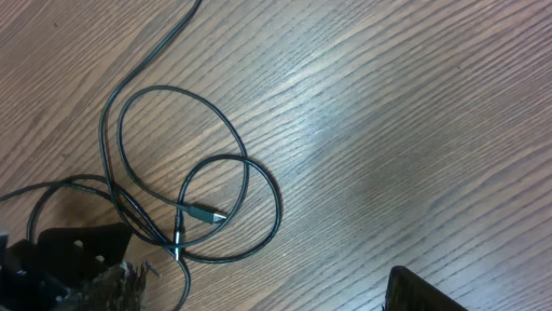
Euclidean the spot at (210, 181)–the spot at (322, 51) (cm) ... 16.2
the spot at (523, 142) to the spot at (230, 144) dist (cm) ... 25.2
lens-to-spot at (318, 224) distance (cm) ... 32.8
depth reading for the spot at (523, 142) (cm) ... 29.1
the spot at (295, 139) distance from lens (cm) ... 32.4
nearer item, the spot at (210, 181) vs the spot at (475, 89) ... spot at (475, 89)
